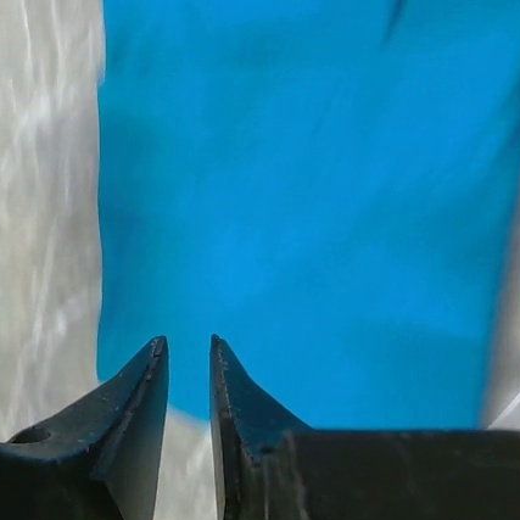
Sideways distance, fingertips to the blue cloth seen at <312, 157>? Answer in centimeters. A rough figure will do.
Close to 5 cm to the right.
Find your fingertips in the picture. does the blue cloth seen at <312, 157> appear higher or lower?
In the picture, the blue cloth seen at <312, 157> appears higher than the fingertips.
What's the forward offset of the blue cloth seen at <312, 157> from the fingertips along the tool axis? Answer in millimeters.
Estimated 110 mm.
